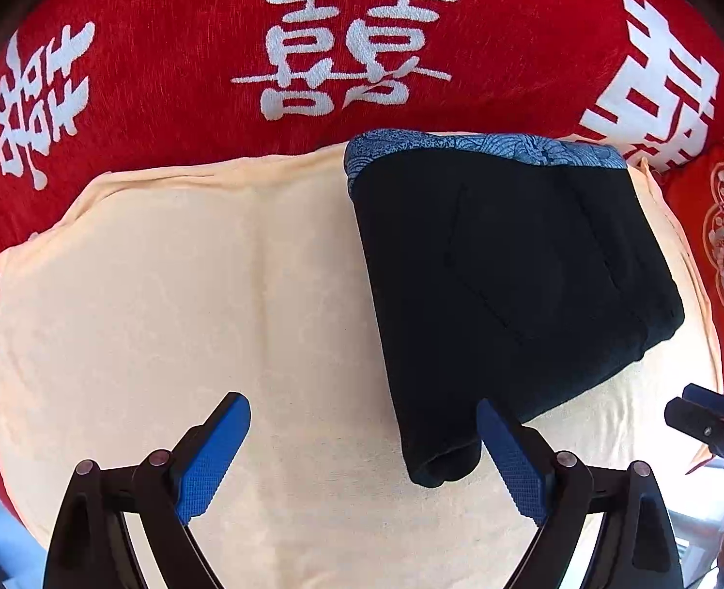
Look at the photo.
Depth of the spot at pixel (222, 385) from the viewer in millimeters?
Answer: In camera coordinates, the spot at pixel (222, 385) has a depth of 206mm.
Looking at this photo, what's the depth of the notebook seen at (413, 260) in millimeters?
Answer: There isn't a notebook in this view.
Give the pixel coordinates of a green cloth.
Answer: I don't see the green cloth anywhere in the frame.
Looking at this photo, what's the depth of the spot at pixel (544, 99) in millimeters?
Answer: The spot at pixel (544, 99) sits 217mm from the camera.
Locate the peach towel with one point.
Answer: (166, 296)
